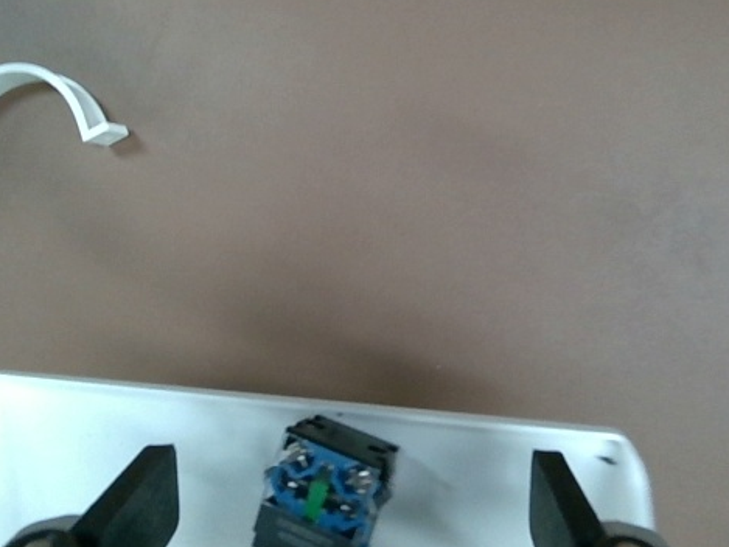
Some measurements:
Question: depth of the button at <348, 477>
Answer in centimetres.
Answer: approximately 19.2 cm

Question: I want to know how far the button at <348, 477> is from the drawer at <69, 451>. Answer in centimetres.
Answer: approximately 13.0 cm

Question: If I'm looking through this camera, how far away is the drawer at <69, 451>? Answer in centimetres.
Answer: approximately 25.3 cm

